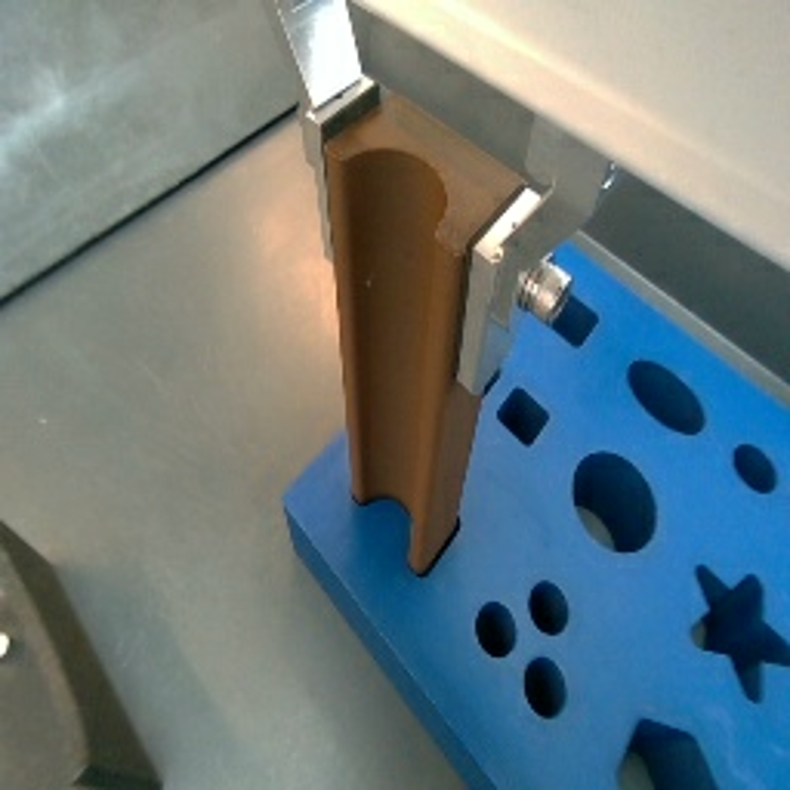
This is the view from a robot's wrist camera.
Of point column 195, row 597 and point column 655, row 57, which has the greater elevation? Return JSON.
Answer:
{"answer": "point column 655, row 57"}
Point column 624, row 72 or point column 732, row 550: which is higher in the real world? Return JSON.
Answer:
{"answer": "point column 624, row 72"}
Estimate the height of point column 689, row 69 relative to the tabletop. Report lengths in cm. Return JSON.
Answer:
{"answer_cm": 24}
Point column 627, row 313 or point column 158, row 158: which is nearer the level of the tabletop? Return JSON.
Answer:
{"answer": "point column 158, row 158"}
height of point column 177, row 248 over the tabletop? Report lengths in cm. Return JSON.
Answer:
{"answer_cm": 0}
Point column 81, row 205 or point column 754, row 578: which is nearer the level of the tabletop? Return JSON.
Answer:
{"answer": "point column 81, row 205"}
